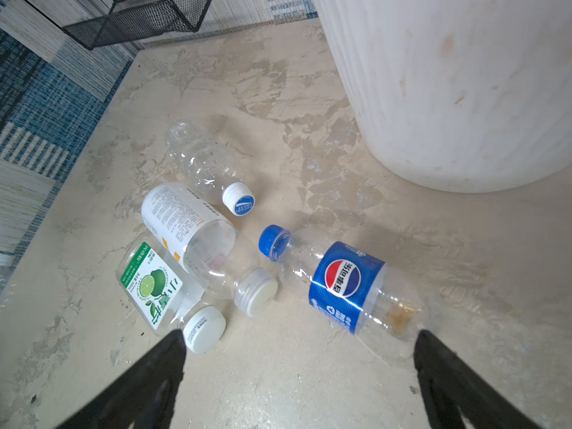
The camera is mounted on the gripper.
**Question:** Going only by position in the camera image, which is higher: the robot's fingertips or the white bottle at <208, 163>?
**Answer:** the white bottle at <208, 163>

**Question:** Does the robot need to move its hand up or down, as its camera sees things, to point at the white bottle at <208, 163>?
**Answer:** up

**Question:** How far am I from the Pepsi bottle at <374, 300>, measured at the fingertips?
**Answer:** 8.8 cm

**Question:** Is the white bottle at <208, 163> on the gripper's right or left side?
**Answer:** left

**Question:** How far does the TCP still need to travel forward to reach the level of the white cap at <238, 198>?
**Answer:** 17.8 cm

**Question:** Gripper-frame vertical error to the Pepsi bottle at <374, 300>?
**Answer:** down: 3.7 cm

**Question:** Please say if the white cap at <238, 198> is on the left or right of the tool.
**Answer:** left

